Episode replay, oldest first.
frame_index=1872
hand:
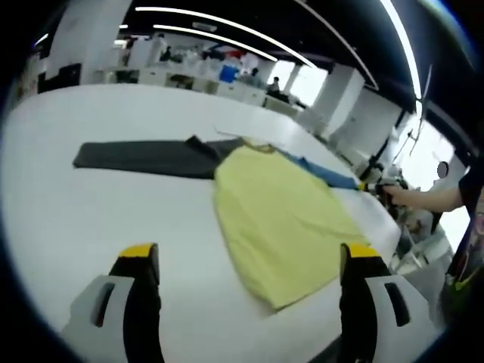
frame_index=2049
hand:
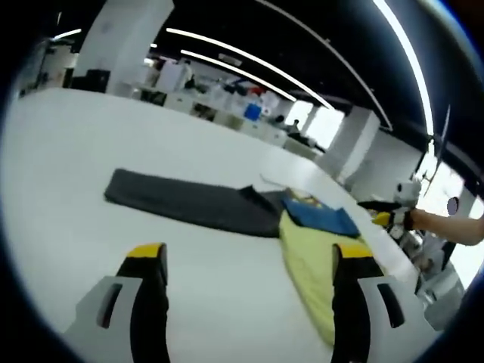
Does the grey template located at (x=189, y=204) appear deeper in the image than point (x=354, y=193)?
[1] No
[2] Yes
1
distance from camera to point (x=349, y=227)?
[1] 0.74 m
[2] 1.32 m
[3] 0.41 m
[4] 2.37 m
3
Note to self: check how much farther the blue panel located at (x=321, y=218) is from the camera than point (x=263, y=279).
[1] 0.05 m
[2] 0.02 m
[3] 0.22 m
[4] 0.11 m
3
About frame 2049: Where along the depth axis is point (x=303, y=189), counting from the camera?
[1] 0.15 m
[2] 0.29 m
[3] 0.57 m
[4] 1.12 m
3
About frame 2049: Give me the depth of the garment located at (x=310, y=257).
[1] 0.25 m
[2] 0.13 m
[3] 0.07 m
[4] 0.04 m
1
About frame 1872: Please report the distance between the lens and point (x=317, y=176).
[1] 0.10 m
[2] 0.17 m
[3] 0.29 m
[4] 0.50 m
4
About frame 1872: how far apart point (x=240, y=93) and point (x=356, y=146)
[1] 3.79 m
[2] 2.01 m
1
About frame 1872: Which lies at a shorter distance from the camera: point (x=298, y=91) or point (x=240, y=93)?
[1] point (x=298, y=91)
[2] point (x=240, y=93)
2
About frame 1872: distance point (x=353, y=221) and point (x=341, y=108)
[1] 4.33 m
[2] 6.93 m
1
